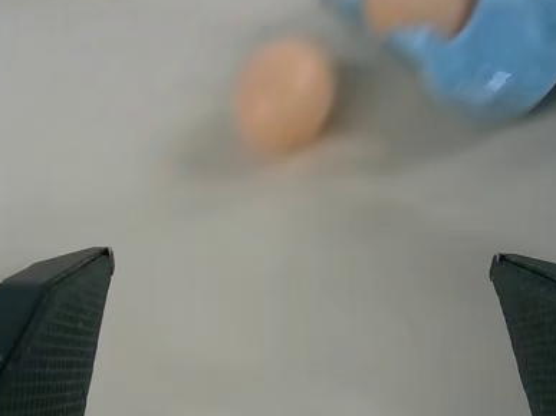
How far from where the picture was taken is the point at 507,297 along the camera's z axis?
0.099 m

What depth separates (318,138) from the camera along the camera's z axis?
247 mm

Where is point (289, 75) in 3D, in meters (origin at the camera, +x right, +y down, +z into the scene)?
(0.004, -0.052, 0.226)

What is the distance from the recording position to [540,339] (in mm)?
86

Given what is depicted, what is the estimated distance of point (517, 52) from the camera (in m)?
0.222

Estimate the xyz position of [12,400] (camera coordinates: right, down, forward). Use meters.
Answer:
(-0.030, 0.022, 0.062)

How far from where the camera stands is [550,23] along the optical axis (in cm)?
22.3

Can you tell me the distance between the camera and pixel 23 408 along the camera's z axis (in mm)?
64

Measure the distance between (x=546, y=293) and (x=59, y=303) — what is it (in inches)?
2.78

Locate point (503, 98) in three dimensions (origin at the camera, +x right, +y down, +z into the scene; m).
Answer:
(0.083, -0.041, 0.212)

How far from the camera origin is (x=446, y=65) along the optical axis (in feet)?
0.729

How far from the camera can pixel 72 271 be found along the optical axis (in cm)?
8.3

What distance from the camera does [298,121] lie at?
22.1cm

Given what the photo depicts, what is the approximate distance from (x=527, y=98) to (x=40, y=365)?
7.78 inches
